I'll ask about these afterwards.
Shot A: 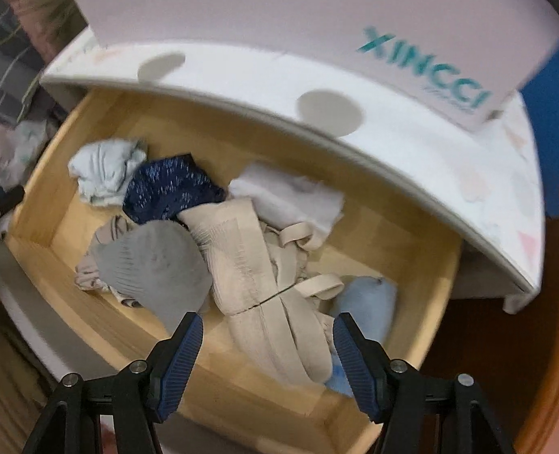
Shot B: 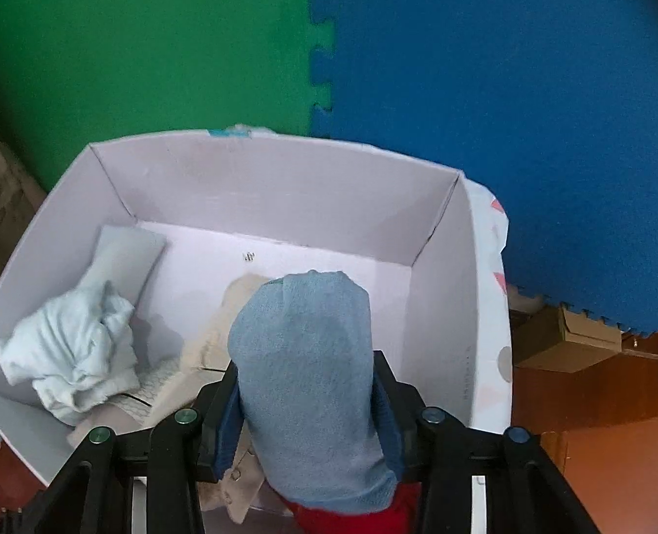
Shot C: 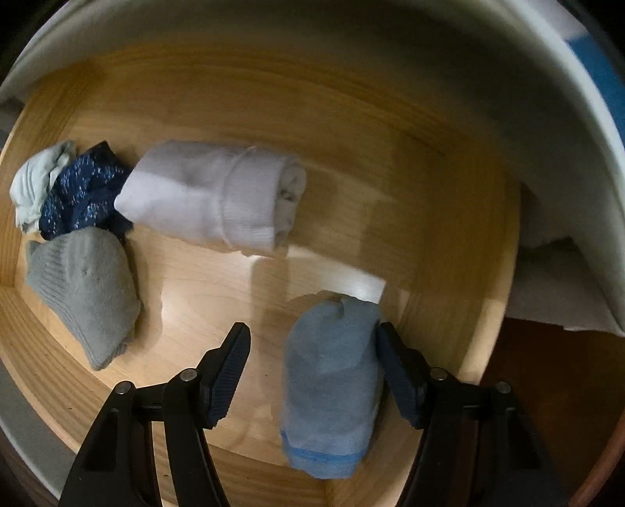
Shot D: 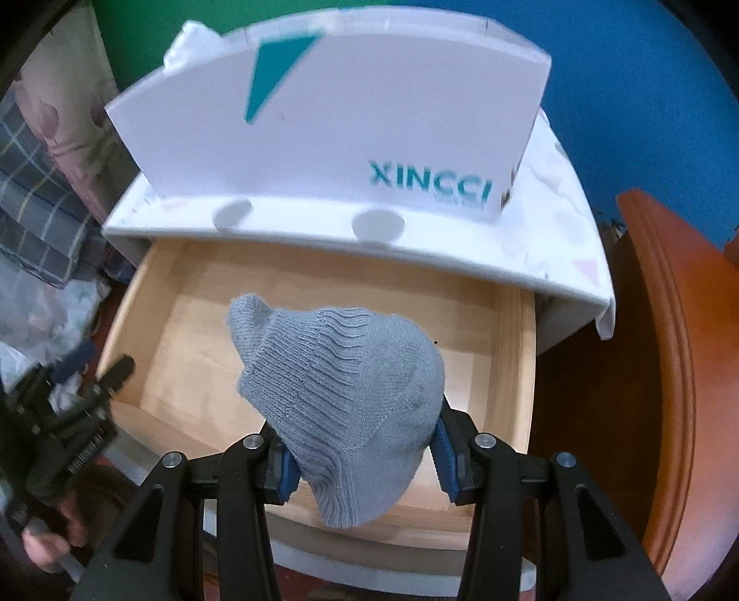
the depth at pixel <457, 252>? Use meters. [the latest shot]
0.150 m.
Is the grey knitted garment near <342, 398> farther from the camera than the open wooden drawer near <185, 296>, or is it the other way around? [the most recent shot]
The open wooden drawer.
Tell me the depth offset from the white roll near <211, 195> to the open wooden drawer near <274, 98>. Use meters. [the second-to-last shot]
0.058 m.
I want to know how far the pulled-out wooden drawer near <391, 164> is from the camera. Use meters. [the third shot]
0.144 m.
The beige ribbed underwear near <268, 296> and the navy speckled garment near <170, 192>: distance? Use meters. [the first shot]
0.125 m.
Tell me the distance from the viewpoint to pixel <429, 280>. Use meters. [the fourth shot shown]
0.304 m.
